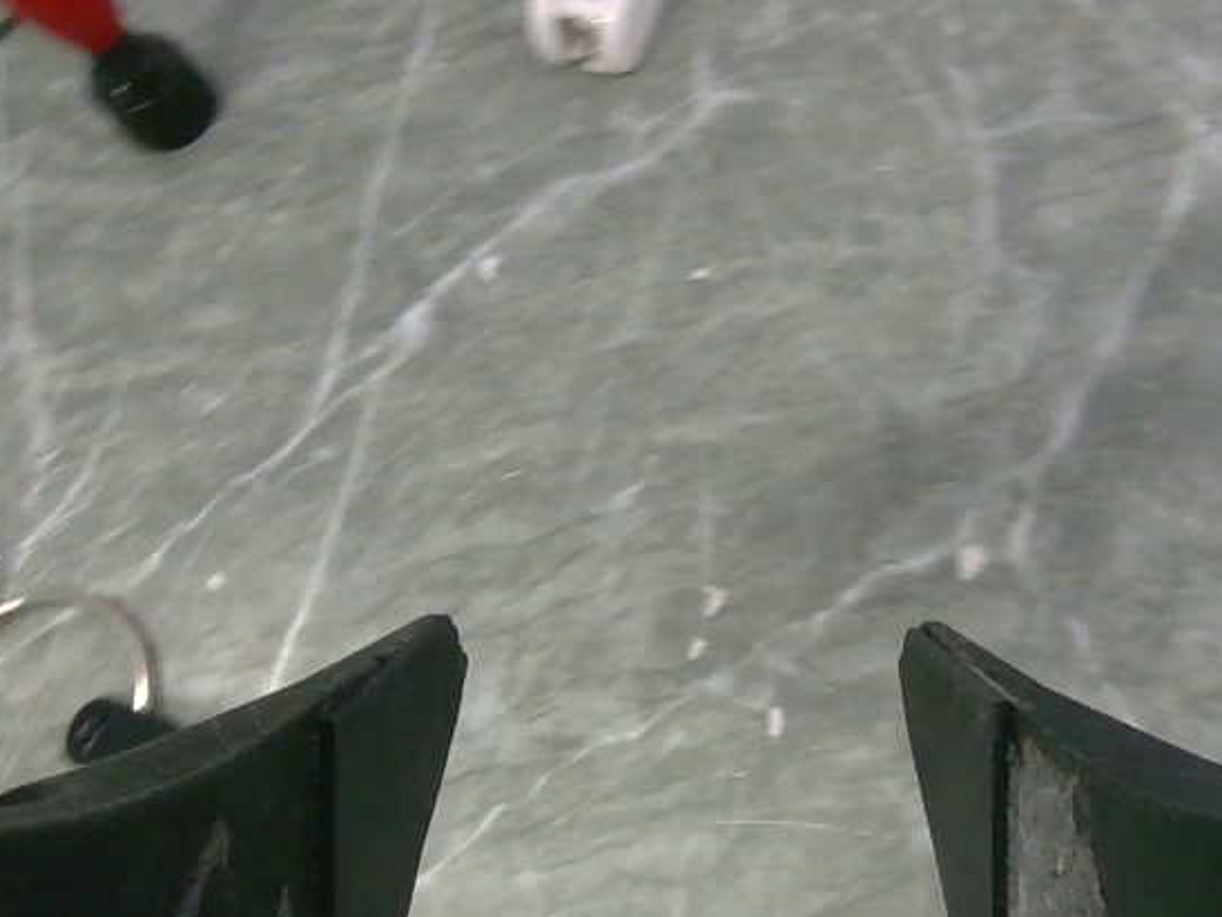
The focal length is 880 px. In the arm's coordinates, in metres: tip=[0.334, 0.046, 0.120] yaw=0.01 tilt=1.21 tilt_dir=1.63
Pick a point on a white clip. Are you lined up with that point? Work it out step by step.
White clip: at (600, 34)
Where the gripper would land, going straight down: (751, 710)
Error right in the picture ≈ -0.050 m
Error up in the picture ≈ 0.236 m
Picture right, in the arm's axes = (cos(yaw), sin(yaw)) = (cos(0.01), sin(0.01)) = (1.000, 0.010)
Picture up, in the arm's axes = (-sin(yaw), cos(yaw)) = (-0.010, 1.000)
Move = error right × picture right + error up × picture up = -0.050 × (1.000, 0.010) + 0.236 × (-0.010, 1.000) = (-0.052, 0.235) m
Target = tip + move = (0.334, 0.046) + (-0.052, 0.235) = (0.282, 0.281) m
Length of the move = √((-0.052)² + 0.235²) = 0.241 m
Lined up (within 0.02 m)? 0.241 ≥ 0.02, so no
